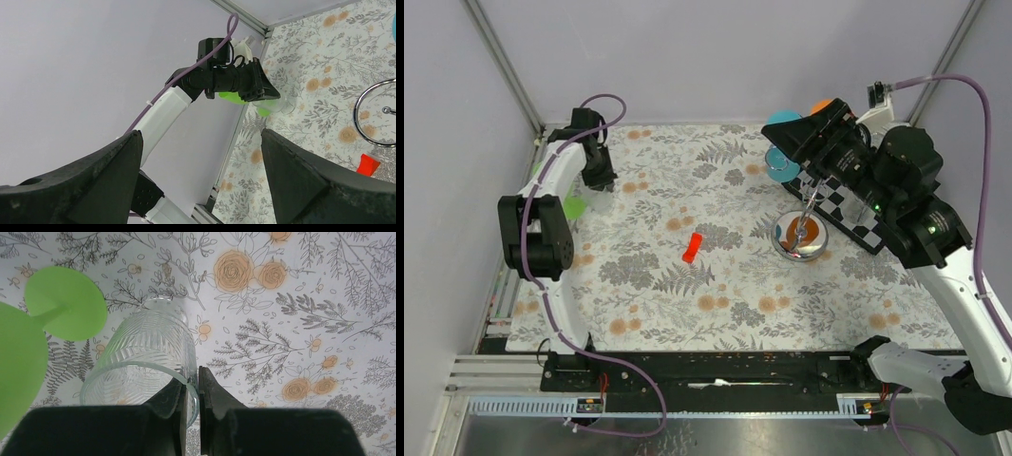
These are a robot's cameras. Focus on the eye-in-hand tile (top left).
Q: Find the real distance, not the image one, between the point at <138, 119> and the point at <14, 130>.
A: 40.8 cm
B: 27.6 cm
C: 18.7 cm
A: A
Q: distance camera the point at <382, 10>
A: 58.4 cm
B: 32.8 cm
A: A
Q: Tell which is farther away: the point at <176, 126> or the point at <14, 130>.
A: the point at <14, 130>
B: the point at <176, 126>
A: B
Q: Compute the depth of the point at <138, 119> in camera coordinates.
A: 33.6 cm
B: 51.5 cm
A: B
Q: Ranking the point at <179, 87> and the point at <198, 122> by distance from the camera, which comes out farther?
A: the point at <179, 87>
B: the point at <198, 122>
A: B
